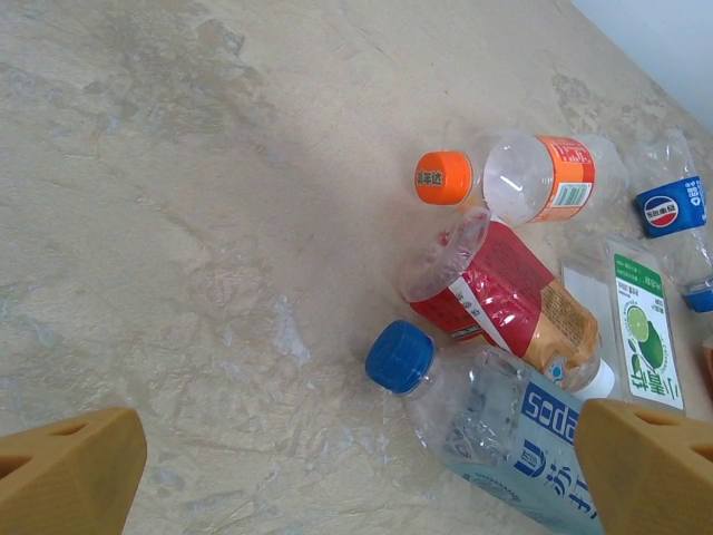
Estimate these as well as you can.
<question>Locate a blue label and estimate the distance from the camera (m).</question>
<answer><668, 205>, 0.362 m</answer>
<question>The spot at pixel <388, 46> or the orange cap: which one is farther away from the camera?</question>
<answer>spot at pixel <388, 46></answer>
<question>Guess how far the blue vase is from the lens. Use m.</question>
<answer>not in this picture</answer>
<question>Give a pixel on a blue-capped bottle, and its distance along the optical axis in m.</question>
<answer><481, 427>, 0.188 m</answer>
